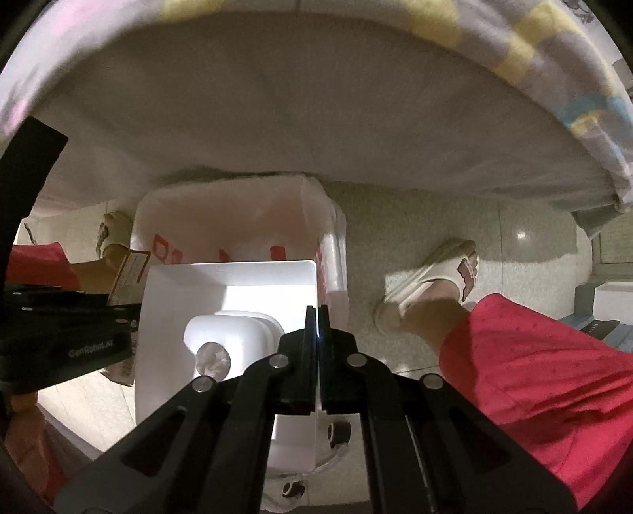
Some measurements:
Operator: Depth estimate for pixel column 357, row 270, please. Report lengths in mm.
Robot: approximately 459 millimetres
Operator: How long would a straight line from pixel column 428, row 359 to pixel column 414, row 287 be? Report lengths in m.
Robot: approximately 0.183 metres
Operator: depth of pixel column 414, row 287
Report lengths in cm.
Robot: approximately 43.3 centimetres
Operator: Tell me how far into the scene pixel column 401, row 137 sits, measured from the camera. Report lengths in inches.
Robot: approximately 5.4 inches
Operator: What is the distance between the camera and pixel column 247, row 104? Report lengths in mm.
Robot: approximately 103 millimetres
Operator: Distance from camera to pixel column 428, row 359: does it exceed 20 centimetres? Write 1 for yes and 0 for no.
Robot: 1
